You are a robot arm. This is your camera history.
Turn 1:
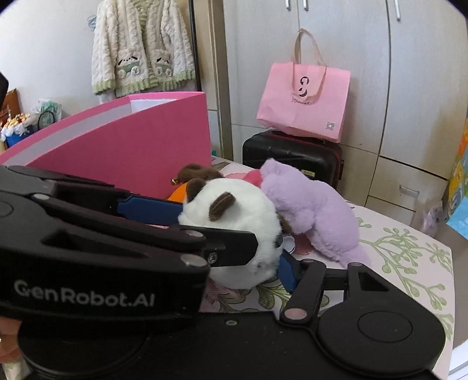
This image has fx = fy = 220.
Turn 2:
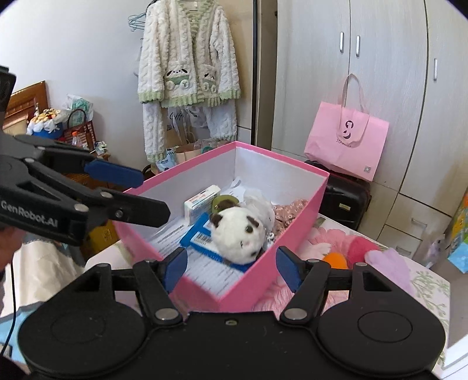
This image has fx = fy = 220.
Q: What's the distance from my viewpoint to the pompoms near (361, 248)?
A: 297mm.
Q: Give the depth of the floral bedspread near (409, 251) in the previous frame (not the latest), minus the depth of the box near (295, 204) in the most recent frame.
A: -200mm.
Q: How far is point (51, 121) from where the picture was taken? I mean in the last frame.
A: 858mm.
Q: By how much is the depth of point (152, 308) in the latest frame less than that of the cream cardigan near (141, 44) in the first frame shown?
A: 745mm.
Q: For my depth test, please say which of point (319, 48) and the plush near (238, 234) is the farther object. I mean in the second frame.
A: Point (319, 48).
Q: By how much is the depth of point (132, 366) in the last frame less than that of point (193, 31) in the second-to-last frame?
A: 596mm.
